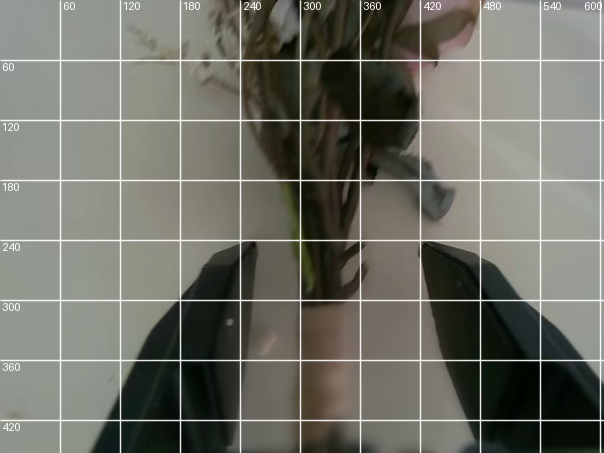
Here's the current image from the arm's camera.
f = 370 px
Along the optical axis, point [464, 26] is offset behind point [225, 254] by 3.1 centimetres.
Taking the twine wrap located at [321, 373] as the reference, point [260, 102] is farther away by 2.2 centimetres.
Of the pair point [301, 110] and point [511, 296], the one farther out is point [301, 110].
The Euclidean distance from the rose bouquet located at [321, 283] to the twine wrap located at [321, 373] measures 2.4 centimetres.
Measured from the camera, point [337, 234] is 11.2 centimetres away.
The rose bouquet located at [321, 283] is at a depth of 10.8 centimetres.
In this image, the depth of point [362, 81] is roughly 10.2 centimetres.
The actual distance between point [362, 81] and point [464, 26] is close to 6.3 centimetres.
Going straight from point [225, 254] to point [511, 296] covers 7.0 centimetres.
